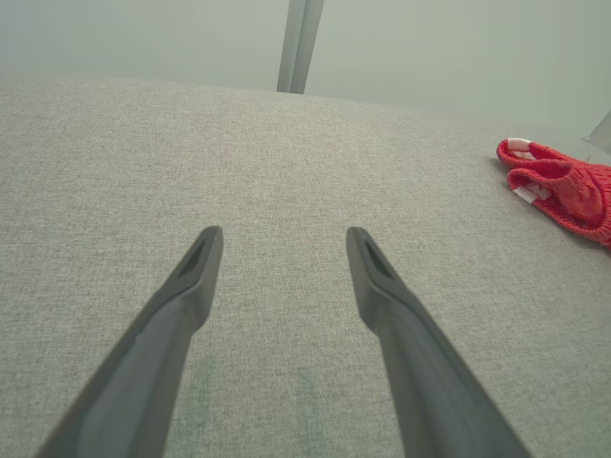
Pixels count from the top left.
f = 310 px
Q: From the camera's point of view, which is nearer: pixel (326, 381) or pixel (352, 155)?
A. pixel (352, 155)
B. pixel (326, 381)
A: B
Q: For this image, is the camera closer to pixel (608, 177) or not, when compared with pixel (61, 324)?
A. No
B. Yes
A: A
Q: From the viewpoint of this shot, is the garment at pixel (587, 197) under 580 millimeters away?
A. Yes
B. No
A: A
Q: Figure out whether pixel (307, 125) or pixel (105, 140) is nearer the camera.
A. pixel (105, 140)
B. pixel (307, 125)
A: A
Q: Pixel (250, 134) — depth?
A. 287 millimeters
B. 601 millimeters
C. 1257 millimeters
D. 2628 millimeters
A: A
